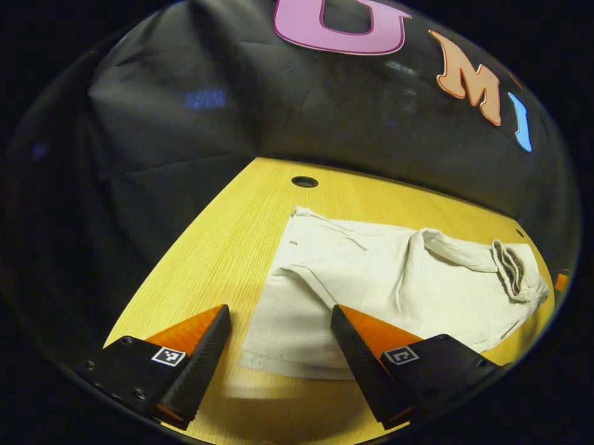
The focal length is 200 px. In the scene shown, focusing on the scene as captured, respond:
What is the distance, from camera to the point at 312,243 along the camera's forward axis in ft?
0.712

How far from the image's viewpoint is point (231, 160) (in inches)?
17.13

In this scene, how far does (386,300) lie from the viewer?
0.508ft

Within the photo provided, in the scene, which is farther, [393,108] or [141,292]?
[393,108]

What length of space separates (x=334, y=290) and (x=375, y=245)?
0.094 meters

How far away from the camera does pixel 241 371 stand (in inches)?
3.62

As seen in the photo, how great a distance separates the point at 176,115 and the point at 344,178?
41.8 cm

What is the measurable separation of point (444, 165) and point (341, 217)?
1.309ft

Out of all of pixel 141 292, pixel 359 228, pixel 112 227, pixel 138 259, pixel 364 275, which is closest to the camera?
pixel 141 292

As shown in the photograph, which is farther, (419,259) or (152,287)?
(419,259)

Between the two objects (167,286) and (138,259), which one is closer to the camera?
(167,286)

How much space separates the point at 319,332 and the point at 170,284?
13.3 cm

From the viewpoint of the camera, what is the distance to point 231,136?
0.393 meters

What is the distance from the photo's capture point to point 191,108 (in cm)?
32.0

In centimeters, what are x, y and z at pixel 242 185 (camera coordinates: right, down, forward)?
(-9.3, -7.2, 32.4)

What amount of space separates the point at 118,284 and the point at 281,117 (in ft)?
2.274

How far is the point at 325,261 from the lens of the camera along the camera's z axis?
19.2 centimetres

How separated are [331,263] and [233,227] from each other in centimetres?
12.0

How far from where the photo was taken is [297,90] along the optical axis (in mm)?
320

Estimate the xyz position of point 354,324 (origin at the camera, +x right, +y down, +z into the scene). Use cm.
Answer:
(3.9, 7.4, 10.8)

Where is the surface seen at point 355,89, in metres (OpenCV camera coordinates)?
(0.127, -0.310, 0.307)

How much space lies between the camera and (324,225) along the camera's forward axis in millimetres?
250

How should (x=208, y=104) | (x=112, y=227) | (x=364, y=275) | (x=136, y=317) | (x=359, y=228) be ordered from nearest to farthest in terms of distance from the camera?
(x=136, y=317) → (x=364, y=275) → (x=359, y=228) → (x=208, y=104) → (x=112, y=227)
